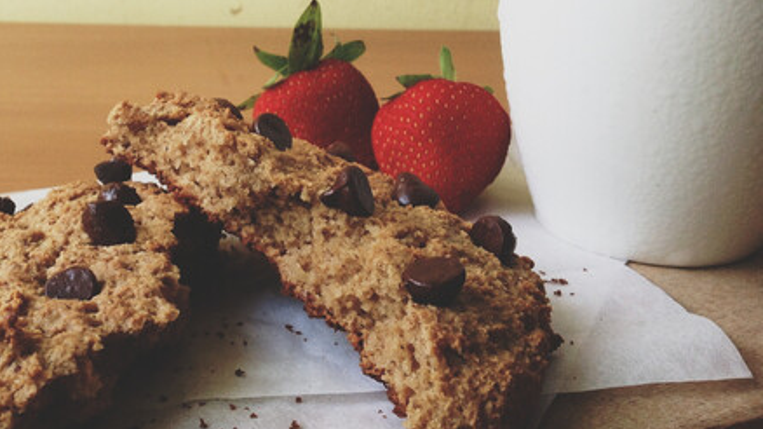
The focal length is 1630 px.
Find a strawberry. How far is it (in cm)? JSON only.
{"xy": [319, 89], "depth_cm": 39.2}
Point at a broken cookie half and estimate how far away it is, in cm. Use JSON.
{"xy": [364, 265], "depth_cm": 30.0}
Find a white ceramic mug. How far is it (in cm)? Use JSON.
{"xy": [636, 25], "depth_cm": 33.2}
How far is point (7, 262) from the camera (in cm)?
30.8
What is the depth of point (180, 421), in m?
0.293
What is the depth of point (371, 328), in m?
0.298
